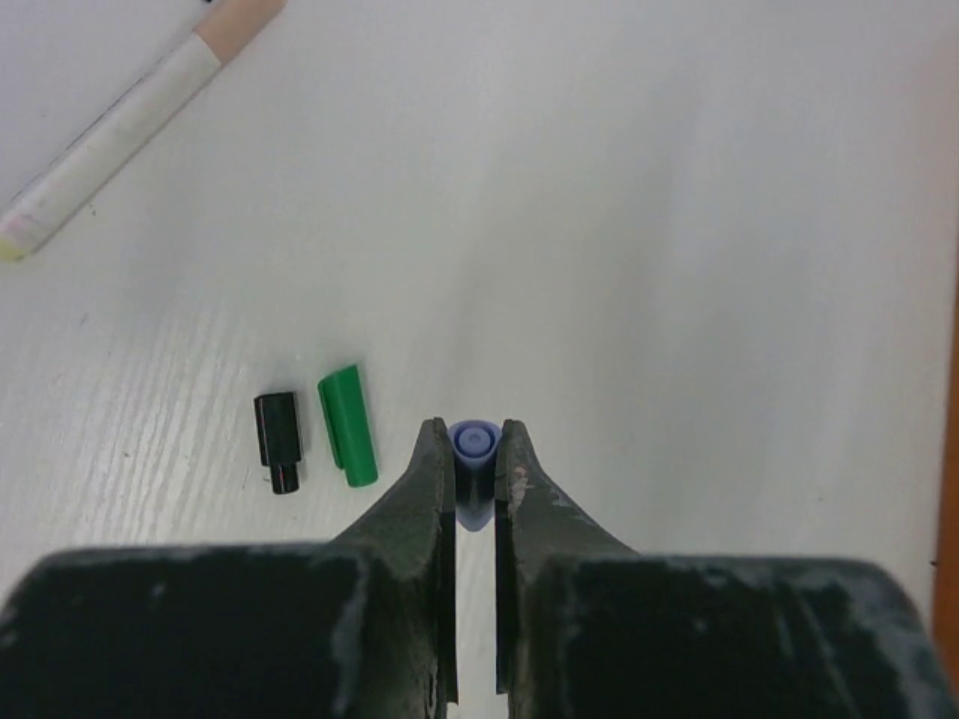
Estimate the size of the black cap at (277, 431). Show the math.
Physical size ≈ 3.4 cm
Opposite edges: (273, 395), (286, 493)
Size in pixels = √((286 - 273)² + (493 - 395)²) = 99 px
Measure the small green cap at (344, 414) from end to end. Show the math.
Physical size ≈ 4.0 cm
Opposite edges: (336, 372), (359, 486)
Size in pixels = √((359 - 336)² + (486 - 372)²) = 116 px
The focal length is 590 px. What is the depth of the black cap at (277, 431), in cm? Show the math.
Depth = focal length · physical size / size in pixels = 590 · 3.4 / 99 = 20.3 cm
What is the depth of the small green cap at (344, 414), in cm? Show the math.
Depth = focal length · physical size / size in pixels = 590 · 4.0 / 116 = 20.3 cm
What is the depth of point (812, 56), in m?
0.243
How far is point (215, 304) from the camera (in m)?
0.195
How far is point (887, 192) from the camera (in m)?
0.255
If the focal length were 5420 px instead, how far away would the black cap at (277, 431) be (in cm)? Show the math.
Depth = focal length · physical size / size in pixels = 5420 · 3.4 / 99 = 186.1 cm
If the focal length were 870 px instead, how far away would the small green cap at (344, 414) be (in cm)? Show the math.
Depth = focal length · physical size / size in pixels = 870 · 4.0 / 116 = 30.0 cm
